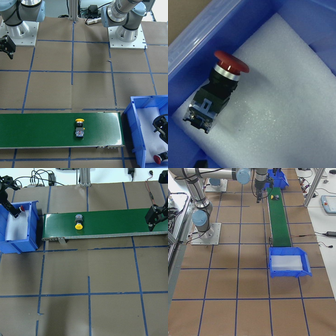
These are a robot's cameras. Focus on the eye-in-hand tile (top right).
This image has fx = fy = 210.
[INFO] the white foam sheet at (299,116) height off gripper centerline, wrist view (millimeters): 18 up
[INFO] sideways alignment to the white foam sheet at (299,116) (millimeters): 37 to the right
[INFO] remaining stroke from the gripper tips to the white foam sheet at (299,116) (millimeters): 79
